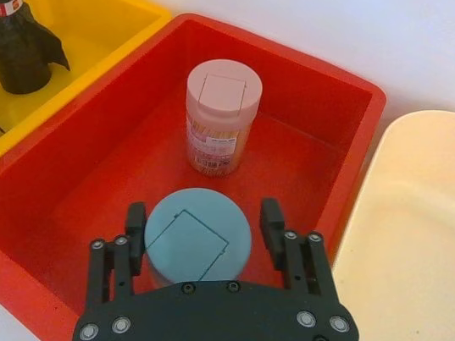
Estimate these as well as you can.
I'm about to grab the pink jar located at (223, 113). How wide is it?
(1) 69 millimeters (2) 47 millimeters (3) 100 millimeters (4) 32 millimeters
2
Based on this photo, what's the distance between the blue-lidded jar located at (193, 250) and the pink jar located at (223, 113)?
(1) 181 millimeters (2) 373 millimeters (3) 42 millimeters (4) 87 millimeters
4
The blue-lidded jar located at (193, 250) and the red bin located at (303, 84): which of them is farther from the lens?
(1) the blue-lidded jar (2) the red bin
2
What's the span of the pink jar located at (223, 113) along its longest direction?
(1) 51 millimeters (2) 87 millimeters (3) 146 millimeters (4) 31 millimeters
2
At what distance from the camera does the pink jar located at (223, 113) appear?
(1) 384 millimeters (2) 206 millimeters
2
